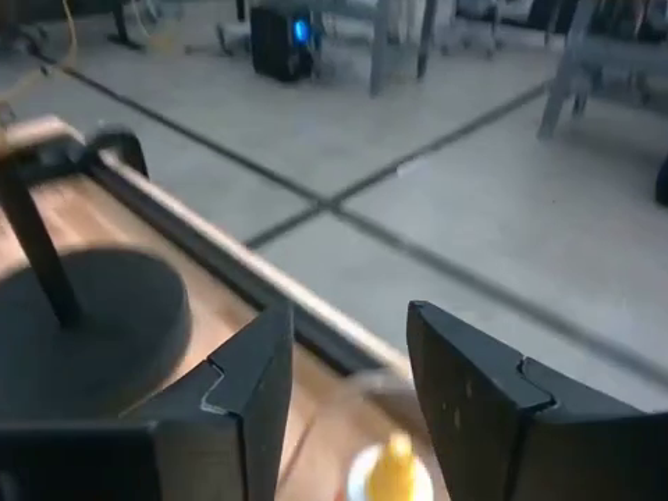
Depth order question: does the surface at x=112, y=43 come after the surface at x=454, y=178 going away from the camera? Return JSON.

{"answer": true}

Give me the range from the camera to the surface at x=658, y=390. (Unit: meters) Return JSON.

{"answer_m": 1.33}

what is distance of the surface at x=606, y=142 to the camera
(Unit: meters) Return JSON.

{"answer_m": 2.62}

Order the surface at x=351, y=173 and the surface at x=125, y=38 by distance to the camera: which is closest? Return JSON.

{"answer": "surface at x=351, y=173"}

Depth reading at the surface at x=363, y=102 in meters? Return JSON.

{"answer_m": 3.05}

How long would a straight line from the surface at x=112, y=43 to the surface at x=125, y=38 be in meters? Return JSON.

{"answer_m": 0.19}

